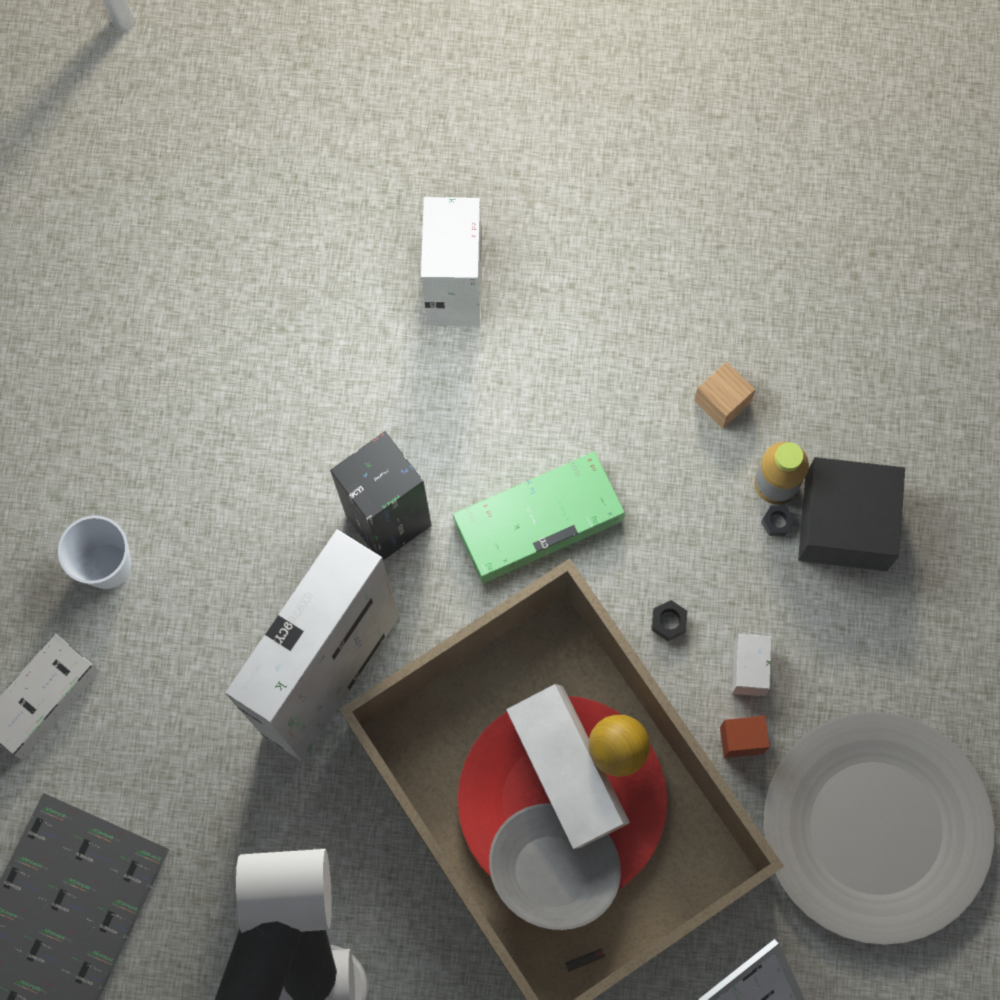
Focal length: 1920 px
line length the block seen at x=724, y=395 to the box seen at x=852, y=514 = 0.2 meters
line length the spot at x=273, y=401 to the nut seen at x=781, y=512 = 0.6 meters
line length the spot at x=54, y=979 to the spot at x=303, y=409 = 0.7 meters
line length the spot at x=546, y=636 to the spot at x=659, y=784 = 0.2 meters
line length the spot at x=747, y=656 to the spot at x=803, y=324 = 0.4 meters
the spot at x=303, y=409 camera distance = 2.3 meters
